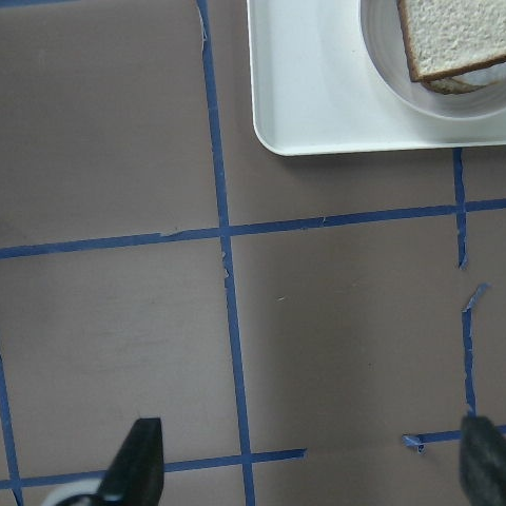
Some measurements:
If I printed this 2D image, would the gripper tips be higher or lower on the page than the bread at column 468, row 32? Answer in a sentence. The gripper tips are lower in the 2D image.
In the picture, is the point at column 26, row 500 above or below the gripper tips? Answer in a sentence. In the picture, the point at column 26, row 500 is below the gripper tips.
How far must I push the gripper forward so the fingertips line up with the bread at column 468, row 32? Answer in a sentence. The remaining forward travel before the fingers are even with the bread at column 468, row 32 is 308 mm.
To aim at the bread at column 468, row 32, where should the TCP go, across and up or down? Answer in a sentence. For a straight-on approach to the bread at column 468, row 32, shift the end effector 164 mm to the right and 225 mm up.
